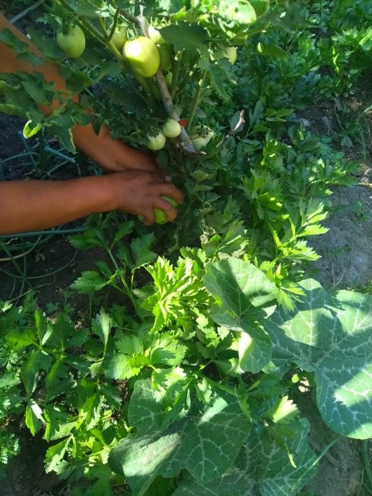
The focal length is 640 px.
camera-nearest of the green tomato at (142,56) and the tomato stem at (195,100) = green tomato
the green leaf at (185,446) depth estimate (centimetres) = 101.1
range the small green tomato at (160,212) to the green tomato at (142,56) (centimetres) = 31.4
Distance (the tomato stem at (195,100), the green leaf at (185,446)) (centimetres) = 55.1
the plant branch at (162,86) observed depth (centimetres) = 97.5
